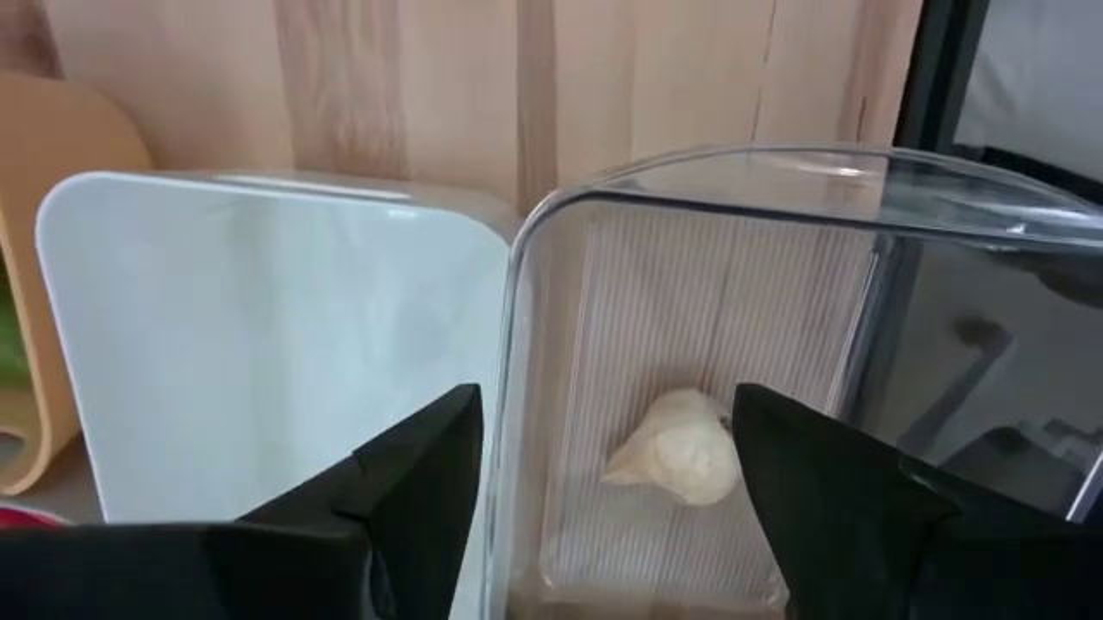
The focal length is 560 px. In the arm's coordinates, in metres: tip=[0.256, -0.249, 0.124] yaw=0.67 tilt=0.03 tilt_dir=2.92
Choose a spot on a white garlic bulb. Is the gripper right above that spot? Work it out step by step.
White garlic bulb: at (679, 457)
Going straight down, the gripper lands at: (588, 261)
Error right in the picture ≈ 0.038 m
Error up in the picture ≈ -0.073 m
Picture right, in the arm's axes = (cos(yaw), sin(yaw)) = (cos(0.67), sin(0.67)) = (0.784, 0.621)
Picture up, in the arm's axes = (-sin(yaw), cos(yaw)) = (-0.621, 0.784)
Move = error right × picture right + error up × picture up = 0.038 × (0.784, 0.621) + (-0.073) × (-0.621, 0.784) = (0.075, -0.034) m
New position = tip + move = (0.256, -0.249) + (0.075, -0.034) = (0.331, -0.283) m
Length of the move = √(0.075² + (-0.034)²) = 0.082 m
Lined up (within 0.02 m)? 0.082 ≥ 0.02, so no
